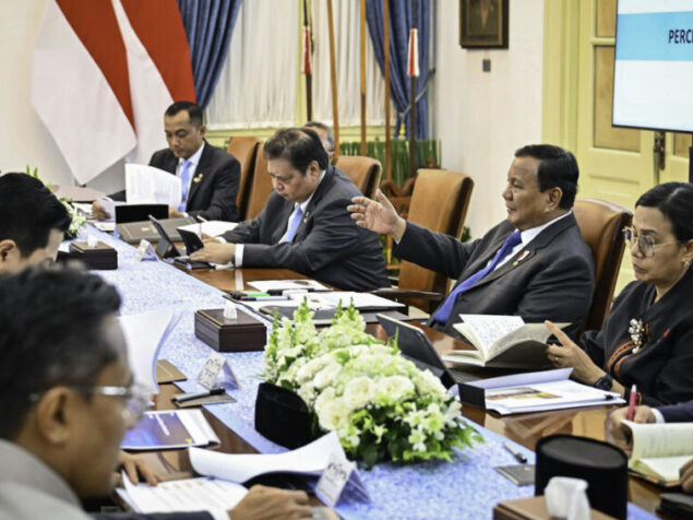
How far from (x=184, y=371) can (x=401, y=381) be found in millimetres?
865

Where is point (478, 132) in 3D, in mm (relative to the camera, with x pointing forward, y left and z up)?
(7866, -944, 910)

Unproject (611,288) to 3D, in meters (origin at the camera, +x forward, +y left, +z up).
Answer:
(3.34, -0.80, -0.09)

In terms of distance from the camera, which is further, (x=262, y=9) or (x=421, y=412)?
(x=262, y=9)

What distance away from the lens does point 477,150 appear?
7909 mm

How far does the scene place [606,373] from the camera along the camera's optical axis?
2.68m

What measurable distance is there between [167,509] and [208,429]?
424mm

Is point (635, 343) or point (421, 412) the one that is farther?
point (635, 343)

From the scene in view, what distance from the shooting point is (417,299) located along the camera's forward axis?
170 inches

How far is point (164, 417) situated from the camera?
2301 millimetres

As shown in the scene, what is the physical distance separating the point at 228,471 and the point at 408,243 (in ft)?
6.96

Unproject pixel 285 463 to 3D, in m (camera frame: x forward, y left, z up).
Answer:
(1.93, 0.11, -0.36)

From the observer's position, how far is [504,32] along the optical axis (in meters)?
7.30

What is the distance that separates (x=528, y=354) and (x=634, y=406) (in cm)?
52

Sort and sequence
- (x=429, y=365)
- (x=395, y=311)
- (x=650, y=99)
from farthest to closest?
(x=650, y=99) → (x=395, y=311) → (x=429, y=365)

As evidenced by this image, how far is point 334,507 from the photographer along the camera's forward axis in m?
1.82

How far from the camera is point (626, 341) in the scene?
9.19 ft

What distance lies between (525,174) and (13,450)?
2.54 metres

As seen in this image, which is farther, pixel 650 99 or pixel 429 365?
pixel 650 99

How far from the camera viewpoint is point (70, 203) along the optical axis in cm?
551

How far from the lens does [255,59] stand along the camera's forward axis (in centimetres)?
809

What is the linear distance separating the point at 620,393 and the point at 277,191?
235 centimetres

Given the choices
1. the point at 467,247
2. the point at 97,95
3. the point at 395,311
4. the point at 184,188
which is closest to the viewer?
the point at 395,311
